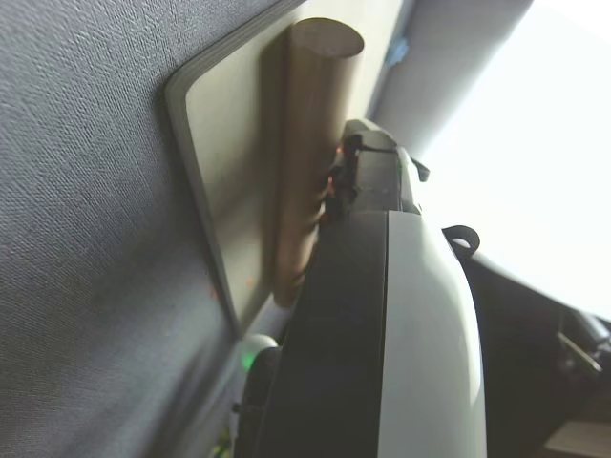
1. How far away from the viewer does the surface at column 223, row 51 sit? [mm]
104
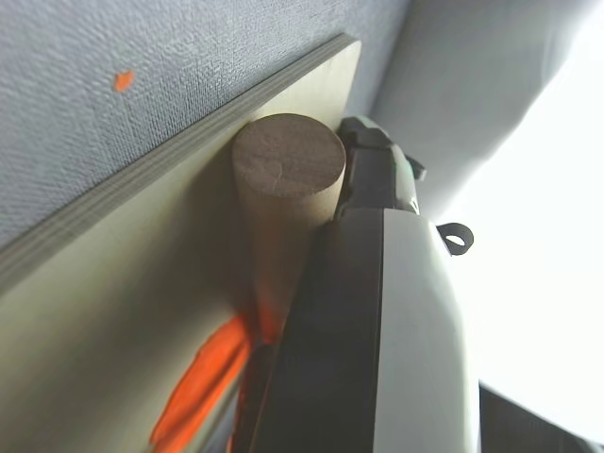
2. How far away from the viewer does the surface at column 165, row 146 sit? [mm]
78
